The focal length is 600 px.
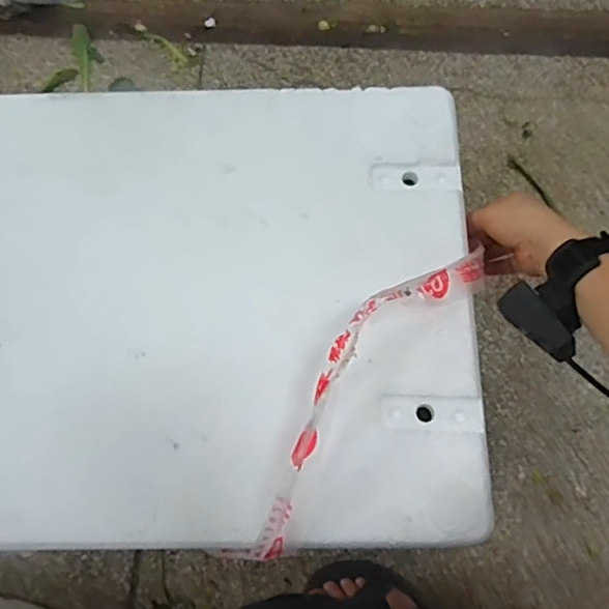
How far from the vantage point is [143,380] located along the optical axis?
1.653ft

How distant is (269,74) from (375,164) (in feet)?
1.387

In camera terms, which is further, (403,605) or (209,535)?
(403,605)

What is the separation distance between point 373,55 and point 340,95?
38.8 cm

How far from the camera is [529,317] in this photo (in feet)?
1.640

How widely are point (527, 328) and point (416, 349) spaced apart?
94 millimetres

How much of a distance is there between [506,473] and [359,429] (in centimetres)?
33.5

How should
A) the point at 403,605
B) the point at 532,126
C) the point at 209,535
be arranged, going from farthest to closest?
1. the point at 532,126
2. the point at 403,605
3. the point at 209,535

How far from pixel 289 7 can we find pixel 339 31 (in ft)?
0.301

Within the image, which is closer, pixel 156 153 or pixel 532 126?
pixel 156 153

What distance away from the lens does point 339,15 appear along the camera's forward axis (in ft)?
3.077

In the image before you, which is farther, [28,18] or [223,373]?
[28,18]

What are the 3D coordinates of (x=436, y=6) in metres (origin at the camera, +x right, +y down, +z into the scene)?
(0.208, -0.470, 0.941)

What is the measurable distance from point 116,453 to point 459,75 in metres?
0.732

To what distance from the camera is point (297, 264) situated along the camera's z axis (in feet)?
1.762

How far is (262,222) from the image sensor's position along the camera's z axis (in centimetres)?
55.0

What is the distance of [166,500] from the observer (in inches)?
18.88

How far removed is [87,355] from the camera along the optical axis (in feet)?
1.678

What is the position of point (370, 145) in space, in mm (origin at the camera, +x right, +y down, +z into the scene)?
(63, -152, 571)

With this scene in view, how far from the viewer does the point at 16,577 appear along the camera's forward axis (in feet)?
2.379

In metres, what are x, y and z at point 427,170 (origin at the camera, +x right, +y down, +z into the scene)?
(0.116, -0.127, 0.564)

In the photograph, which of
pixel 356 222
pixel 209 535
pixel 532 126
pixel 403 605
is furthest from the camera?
pixel 532 126

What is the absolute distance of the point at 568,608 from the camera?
2.261 feet
